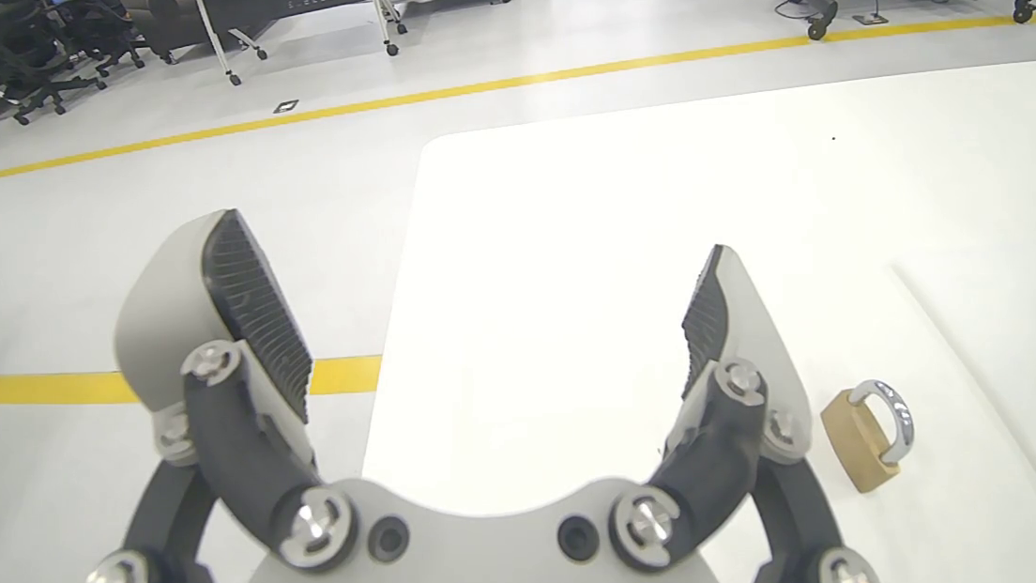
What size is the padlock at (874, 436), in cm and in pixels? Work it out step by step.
Actual span ≈ 4.4 cm
Edges: (850, 389), (894, 475)
Span in pixels = √((894 - 850)² + (475 - 389)²) = 97 px
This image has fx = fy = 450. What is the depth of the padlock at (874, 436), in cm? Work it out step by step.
Distance from the camera = focal length · actual span / span in pixels = 450 · 4.4 / 97 = 20.4 cm
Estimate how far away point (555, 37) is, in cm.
237.5
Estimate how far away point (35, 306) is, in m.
1.529
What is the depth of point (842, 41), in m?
1.916
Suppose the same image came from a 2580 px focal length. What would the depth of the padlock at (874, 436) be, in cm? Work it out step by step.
Distance from the camera = focal length · actual span / span in pixels = 2580 · 4.4 / 97 = 117.0 cm
